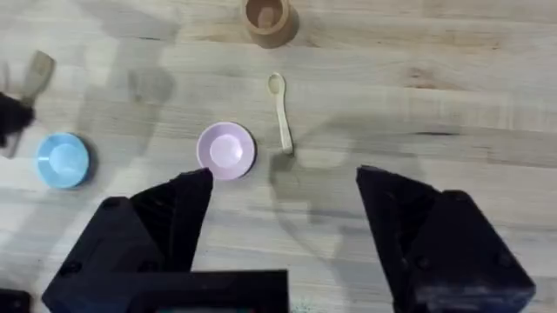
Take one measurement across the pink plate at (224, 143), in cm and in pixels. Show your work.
Physical span: about 8.0 cm
Edge pixels: (205, 129), (247, 171)
Apparent span = sqrt((247 - 205)^2 + (171 - 129)^2) = 59 px
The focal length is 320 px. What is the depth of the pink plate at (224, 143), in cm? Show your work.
Depth = focal length * physical span / apparent span = 320 * 8.0 / 59 = 43.4 cm
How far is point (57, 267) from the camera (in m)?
0.467
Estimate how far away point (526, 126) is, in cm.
40.7
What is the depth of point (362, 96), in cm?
42.2
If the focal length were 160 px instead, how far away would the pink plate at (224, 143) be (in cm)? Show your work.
Depth = focal length * physical span / apparent span = 160 * 8.0 / 59 = 21.7 cm
